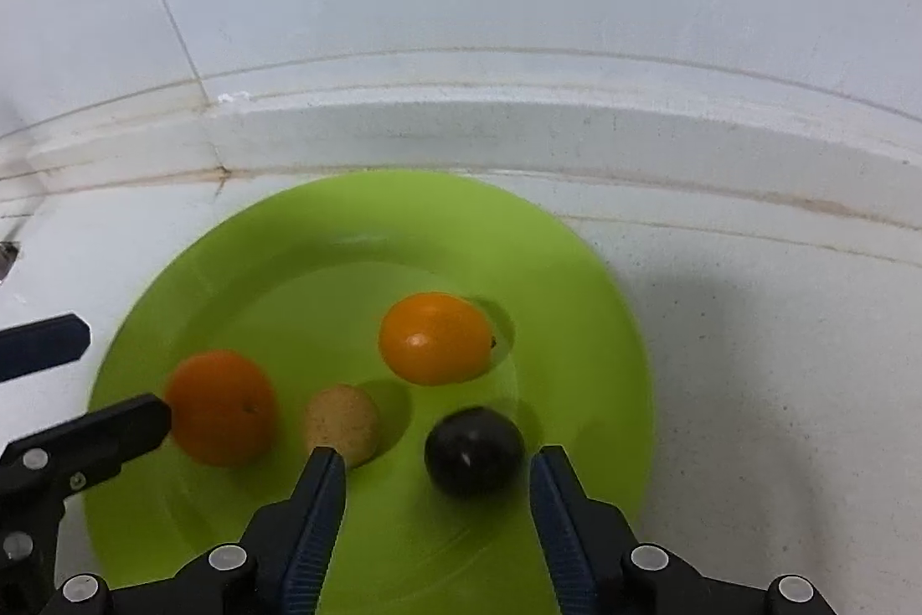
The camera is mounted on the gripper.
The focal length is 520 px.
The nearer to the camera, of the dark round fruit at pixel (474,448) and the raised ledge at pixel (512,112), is the dark round fruit.
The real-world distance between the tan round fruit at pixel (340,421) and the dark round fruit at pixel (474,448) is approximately 0.043 meters.
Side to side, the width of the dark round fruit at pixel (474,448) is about 0.030 meters.
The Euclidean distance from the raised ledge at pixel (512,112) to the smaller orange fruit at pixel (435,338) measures 0.123 meters.
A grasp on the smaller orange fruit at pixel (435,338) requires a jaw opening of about 0.040 meters.
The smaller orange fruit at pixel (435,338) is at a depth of 0.166 meters.
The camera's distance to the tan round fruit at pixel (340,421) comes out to 0.159 meters.
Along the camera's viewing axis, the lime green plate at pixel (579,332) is 0.176 meters out.
